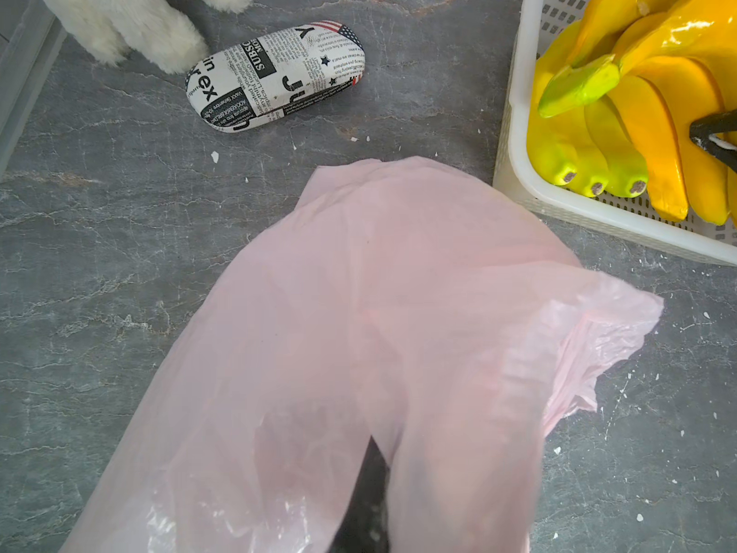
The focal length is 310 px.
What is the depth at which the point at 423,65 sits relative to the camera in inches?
12.88

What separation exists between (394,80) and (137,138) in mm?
249

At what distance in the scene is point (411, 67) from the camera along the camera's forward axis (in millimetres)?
325

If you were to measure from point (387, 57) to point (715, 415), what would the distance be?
0.524 meters

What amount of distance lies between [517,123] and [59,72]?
15.56 inches

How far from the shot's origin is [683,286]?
334 millimetres

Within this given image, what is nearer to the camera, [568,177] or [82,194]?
[568,177]

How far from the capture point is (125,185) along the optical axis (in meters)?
0.287

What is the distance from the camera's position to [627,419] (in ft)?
1.021

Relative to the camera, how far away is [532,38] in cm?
22.2

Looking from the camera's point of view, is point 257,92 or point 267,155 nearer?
point 257,92

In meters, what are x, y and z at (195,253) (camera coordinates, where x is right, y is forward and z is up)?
(-0.151, 0.286, 0.020)

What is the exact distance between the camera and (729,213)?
0.239m

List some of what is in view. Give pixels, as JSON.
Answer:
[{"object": "newsprint glasses case", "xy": [277, 76]}]

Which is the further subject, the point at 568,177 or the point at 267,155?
the point at 267,155

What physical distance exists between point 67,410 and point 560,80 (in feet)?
1.445

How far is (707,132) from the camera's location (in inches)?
8.00

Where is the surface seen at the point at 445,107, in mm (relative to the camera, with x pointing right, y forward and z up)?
(85, 325, 173)
